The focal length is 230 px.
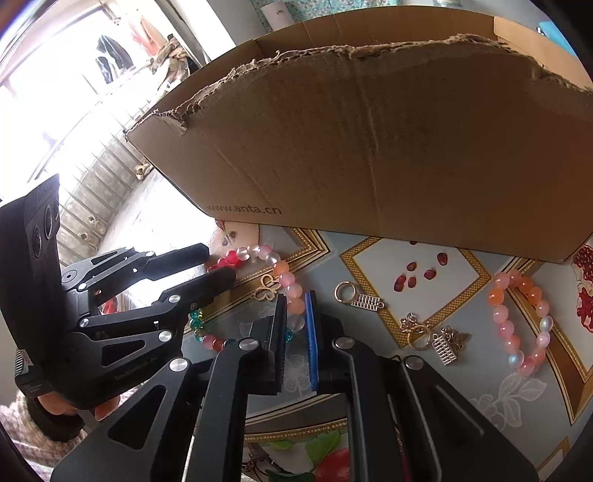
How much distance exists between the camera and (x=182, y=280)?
0.19 metres

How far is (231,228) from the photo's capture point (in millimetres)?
193

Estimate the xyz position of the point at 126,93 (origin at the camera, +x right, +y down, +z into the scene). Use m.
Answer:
(-1.793, -1.628, 1.526)

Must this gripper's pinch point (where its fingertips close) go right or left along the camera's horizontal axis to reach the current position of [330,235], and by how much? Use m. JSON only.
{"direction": "right", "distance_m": 0.023}

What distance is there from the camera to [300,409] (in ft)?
0.33

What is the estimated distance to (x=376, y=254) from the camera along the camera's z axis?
0.13 meters

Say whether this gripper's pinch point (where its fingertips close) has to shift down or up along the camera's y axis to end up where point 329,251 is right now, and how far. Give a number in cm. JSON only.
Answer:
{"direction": "up", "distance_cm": 3.3}

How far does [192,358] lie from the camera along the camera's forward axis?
0.14 m

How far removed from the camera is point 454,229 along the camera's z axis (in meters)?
0.10

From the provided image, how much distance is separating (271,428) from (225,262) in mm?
121

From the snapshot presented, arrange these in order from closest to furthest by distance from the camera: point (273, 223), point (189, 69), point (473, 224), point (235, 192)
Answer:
point (473, 224), point (235, 192), point (273, 223), point (189, 69)

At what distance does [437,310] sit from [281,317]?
0.271ft

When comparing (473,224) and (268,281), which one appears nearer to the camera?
(473,224)

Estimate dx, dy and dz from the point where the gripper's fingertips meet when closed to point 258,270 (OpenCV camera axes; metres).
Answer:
(-0.026, -0.018, 0.030)

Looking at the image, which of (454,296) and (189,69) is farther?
(189,69)

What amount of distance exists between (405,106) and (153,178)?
2.24m

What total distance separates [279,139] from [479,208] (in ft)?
0.31

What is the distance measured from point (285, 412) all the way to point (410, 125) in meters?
0.15

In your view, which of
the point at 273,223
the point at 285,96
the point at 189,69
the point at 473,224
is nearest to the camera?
the point at 285,96

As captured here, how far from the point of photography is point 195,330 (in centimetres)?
15.3

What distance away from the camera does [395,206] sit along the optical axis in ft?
0.34

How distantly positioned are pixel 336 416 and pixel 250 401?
0.05m

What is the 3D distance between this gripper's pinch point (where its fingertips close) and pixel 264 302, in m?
0.03

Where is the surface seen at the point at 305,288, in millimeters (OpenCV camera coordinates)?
(7, 27, 138)

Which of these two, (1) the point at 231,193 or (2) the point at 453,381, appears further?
(1) the point at 231,193

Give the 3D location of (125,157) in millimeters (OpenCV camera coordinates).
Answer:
(-1805, -938, 1812)

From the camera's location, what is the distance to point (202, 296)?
0.13 m
